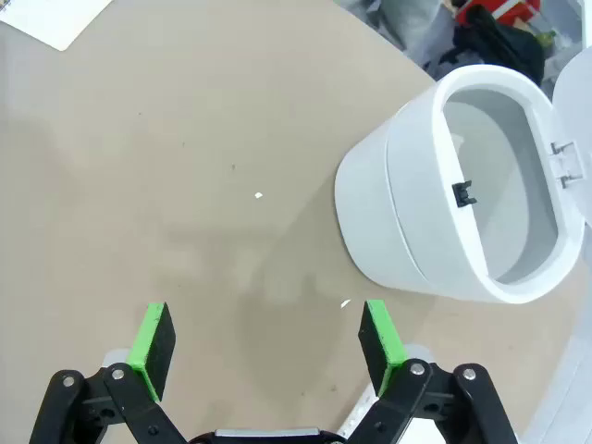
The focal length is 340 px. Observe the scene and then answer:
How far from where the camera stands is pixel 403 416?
77 millimetres

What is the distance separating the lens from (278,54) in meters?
0.270

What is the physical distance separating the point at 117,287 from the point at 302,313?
143 millimetres

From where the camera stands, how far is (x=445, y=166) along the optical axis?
144mm

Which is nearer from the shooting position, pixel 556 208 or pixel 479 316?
pixel 556 208

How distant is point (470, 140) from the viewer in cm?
23.4

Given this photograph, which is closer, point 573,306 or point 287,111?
point 287,111

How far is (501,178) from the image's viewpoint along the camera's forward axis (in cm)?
22.7

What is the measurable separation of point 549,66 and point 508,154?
166.2 cm

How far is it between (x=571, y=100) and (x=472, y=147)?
0.321 feet

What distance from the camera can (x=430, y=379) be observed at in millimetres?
91

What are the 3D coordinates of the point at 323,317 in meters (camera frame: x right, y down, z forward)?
(0.021, 0.069, 0.258)

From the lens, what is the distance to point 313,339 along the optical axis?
25.5 centimetres

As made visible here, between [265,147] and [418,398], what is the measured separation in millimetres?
217

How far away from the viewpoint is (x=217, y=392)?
0.234m

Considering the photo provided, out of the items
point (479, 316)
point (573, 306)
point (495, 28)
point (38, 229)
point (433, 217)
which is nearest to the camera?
point (433, 217)

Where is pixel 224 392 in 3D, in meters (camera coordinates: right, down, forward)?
(-0.055, 0.126, 0.235)

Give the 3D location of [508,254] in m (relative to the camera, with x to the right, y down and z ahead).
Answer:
(0.159, 0.019, 0.218)

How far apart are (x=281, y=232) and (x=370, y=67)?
0.181 meters

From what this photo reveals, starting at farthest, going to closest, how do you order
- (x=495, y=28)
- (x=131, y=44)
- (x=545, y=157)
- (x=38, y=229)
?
(x=495, y=28), (x=131, y=44), (x=38, y=229), (x=545, y=157)

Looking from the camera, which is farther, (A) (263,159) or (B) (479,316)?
(B) (479,316)

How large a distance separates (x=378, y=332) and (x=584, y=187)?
0.567ft

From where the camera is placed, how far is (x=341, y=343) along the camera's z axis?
10.24 inches
